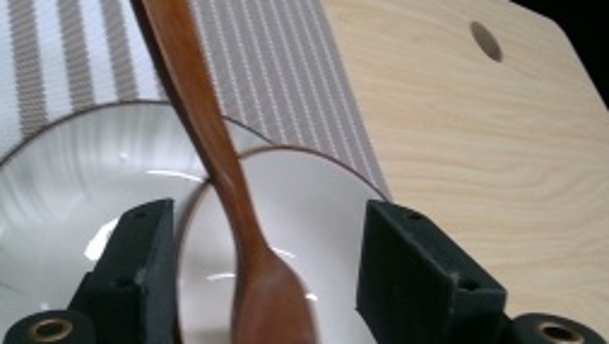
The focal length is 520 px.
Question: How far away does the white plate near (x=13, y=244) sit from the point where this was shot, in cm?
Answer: around 16.5 centimetres

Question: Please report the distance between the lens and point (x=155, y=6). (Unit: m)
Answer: around 0.119 metres

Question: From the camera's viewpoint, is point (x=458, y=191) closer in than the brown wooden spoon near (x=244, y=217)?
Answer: nope

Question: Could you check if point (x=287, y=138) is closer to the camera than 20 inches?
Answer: yep

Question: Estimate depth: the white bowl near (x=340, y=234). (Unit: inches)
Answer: around 8.0 inches

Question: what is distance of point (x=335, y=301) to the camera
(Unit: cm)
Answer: around 20.5 centimetres

